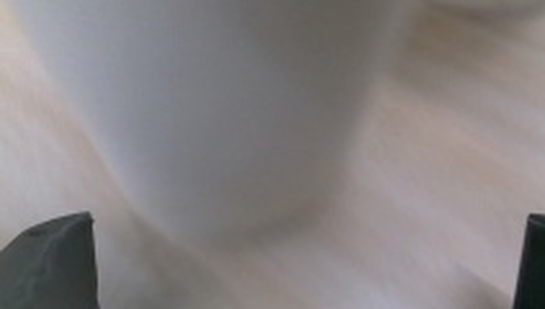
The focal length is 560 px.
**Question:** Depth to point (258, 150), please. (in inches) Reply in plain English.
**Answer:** The range from the camera to point (258, 150) is 3.6 in.

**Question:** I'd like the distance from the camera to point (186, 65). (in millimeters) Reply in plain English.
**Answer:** Point (186, 65) has a depth from the camera of 73 mm.

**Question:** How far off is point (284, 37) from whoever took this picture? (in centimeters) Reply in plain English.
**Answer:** The camera is separated from point (284, 37) by 7.1 cm.

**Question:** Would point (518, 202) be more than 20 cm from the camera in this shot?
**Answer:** No.

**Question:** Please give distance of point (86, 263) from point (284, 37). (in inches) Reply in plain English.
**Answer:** The 3D distance between point (86, 263) and point (284, 37) comes to 1.8 in.

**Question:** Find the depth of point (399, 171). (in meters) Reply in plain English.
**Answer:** In camera coordinates, point (399, 171) has a depth of 0.123 m.

